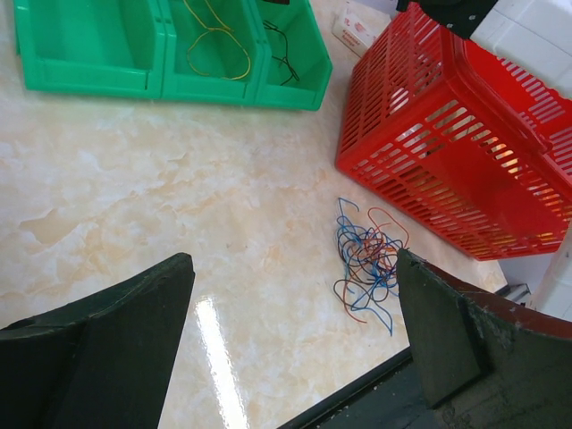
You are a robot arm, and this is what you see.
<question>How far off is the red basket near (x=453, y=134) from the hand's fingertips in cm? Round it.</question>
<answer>34 cm.</answer>
